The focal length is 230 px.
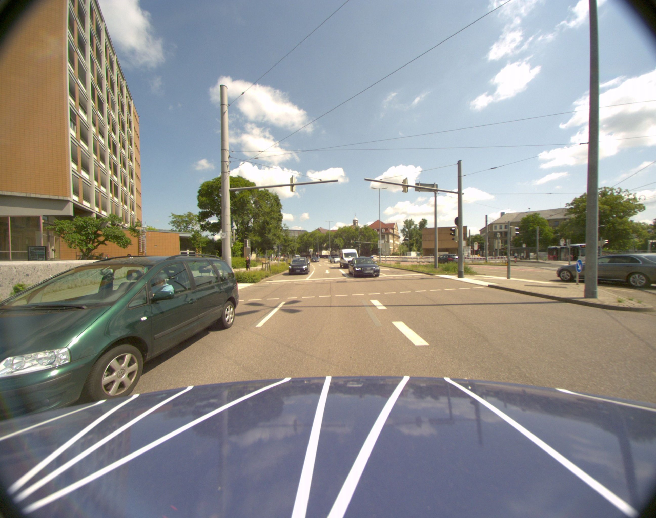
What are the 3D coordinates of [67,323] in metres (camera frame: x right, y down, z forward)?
(-2.90, 0.68, 2.55)

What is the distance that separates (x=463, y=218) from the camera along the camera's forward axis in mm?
14086

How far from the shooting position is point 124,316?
2.82 m

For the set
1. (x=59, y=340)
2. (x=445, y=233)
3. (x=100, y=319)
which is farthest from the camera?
(x=445, y=233)

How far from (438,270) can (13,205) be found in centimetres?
4000

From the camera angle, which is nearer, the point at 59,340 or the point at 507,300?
the point at 59,340

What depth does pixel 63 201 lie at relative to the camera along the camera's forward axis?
23740 mm

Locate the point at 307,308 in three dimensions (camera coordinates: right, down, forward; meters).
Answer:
(-0.74, 1.61, 7.86)

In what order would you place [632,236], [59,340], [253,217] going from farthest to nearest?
[632,236] > [253,217] > [59,340]

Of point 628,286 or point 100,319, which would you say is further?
point 628,286

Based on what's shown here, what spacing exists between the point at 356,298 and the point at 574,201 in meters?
99.3

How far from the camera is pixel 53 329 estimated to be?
2422 millimetres

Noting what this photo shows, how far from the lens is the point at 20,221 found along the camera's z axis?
2654cm

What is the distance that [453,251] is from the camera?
5410 cm

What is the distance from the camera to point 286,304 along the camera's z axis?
866 centimetres

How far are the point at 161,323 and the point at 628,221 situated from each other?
101378 mm

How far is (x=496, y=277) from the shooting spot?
1655 cm

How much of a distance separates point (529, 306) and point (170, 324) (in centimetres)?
946

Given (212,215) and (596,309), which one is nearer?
(596,309)

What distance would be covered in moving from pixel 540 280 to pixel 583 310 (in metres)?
9.55

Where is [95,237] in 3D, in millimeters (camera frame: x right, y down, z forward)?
(-24898, -2608, 24476)

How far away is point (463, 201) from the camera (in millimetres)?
14061

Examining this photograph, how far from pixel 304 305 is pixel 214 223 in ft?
166
